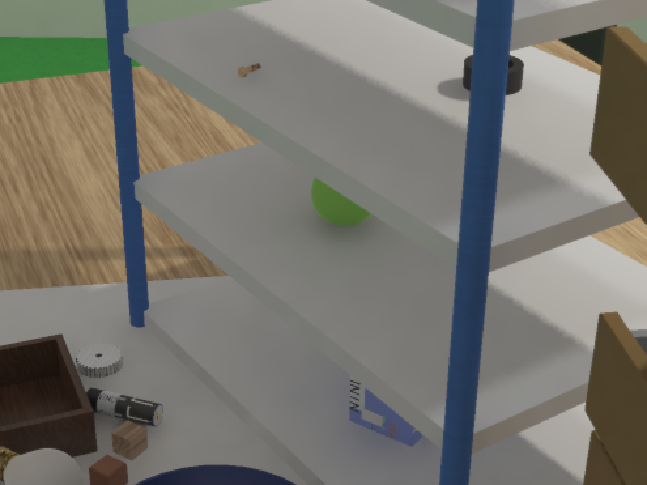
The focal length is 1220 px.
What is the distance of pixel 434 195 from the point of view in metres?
0.82

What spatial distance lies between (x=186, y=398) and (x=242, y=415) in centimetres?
6.5

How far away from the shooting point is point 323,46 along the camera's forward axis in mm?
1068

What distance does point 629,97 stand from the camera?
640mm

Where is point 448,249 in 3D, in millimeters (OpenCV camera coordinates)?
(79, 4, 769)

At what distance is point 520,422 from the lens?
2.798ft

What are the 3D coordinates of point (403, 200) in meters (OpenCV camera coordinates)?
(0.053, -0.028, 0.811)

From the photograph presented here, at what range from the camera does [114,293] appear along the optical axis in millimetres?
1293

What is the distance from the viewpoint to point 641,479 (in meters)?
0.70

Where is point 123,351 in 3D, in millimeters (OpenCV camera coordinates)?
(-196, 106, 1198)

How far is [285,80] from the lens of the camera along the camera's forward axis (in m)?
1.00

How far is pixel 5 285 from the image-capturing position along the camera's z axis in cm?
130.7

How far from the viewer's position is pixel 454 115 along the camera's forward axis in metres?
0.94
